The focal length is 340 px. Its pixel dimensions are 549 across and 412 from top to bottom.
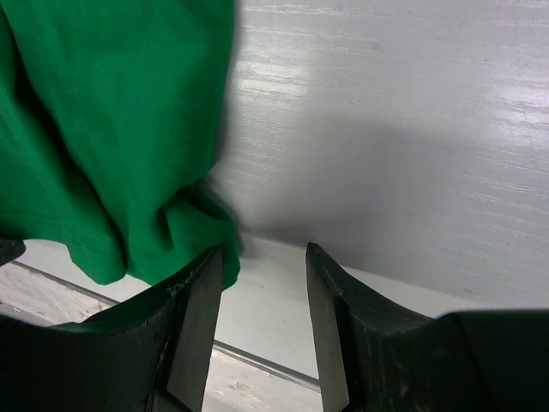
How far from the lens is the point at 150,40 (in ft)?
0.361

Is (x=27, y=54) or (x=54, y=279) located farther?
(x=54, y=279)

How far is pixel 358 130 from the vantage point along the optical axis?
0.110 metres

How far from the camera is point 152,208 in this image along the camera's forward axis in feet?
0.450

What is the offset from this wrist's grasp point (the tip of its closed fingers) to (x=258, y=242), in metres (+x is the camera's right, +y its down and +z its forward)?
(-0.003, -0.003, 0.010)

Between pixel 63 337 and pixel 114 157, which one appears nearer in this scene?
pixel 63 337

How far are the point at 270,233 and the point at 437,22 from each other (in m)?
0.100

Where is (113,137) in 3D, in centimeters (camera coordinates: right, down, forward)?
(-6.7, -2.9, 14.0)

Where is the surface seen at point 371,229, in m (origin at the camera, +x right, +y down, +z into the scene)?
(0.037, 0.008, 0.131)

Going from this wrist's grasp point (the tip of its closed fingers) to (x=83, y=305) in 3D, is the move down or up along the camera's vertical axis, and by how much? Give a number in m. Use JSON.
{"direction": "down", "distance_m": 0.063}

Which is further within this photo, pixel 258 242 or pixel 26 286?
pixel 26 286

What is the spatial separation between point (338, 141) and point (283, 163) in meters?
0.024

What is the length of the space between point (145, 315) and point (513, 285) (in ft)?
0.408

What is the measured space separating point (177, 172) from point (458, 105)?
94mm

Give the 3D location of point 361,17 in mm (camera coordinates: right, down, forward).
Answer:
(23, -52, 91)

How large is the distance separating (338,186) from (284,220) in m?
0.030

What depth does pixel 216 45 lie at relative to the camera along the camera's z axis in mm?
104

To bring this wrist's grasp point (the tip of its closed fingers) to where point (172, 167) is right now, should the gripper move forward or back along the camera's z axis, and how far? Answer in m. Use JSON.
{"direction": "back", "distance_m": 0.025}

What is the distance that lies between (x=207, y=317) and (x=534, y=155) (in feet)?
0.372

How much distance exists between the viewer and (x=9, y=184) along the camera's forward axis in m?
0.195

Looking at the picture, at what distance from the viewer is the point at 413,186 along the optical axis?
0.375 feet

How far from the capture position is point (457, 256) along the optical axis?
12.4 cm

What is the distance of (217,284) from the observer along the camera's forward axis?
139 mm

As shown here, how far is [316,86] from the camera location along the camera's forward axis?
107 millimetres

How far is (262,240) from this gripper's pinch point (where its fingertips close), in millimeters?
9

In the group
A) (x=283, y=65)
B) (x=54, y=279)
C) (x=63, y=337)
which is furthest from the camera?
(x=54, y=279)

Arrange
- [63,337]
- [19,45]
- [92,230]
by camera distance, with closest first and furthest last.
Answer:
1. [63,337]
2. [19,45]
3. [92,230]
